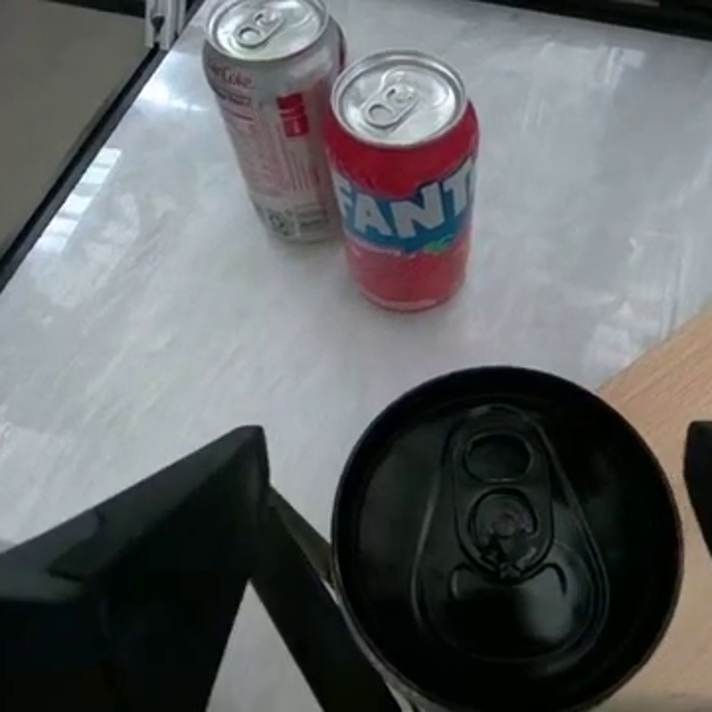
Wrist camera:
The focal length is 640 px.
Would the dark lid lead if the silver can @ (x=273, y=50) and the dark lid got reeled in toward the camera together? Yes.
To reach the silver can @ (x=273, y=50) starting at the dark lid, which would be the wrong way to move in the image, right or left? Right.
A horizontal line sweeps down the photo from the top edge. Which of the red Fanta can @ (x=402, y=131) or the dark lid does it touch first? The red Fanta can.
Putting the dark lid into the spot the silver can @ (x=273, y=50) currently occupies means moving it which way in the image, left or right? Left.
